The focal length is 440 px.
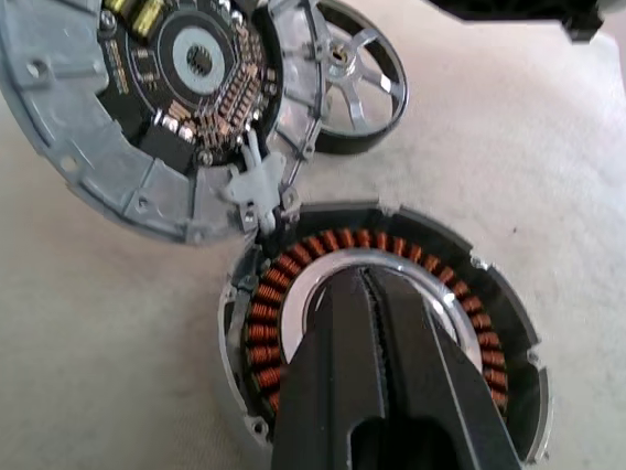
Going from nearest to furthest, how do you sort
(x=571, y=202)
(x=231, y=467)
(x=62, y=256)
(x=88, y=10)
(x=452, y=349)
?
(x=452, y=349), (x=88, y=10), (x=231, y=467), (x=62, y=256), (x=571, y=202)

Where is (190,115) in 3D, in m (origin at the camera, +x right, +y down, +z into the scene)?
(-0.032, -0.032, 0.115)

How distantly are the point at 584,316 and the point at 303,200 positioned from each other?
0.443 feet

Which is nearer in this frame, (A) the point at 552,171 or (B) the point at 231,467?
(B) the point at 231,467

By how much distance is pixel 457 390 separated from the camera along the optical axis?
61 mm

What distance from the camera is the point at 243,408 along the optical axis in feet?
0.324

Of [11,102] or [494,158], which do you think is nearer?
[11,102]

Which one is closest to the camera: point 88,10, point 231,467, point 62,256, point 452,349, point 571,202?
point 452,349

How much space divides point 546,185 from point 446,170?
0.064m

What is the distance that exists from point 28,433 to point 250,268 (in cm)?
7.1

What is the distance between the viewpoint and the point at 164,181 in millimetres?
106

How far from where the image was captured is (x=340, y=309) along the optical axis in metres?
0.074

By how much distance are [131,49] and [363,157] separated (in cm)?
13.3

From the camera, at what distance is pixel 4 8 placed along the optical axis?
0.078 meters

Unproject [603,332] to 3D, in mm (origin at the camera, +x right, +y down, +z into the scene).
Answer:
(128, 43, 187)

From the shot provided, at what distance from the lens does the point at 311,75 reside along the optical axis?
0.467ft

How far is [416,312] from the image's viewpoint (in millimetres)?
73

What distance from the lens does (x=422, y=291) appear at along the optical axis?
141mm

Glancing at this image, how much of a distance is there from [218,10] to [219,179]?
1.82 inches

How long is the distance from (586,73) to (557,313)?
0.893ft

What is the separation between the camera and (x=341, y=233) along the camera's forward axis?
0.145 m

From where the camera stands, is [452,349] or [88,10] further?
[88,10]

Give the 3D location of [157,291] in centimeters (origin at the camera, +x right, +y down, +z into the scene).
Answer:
(-5.2, 1.9, 14.3)
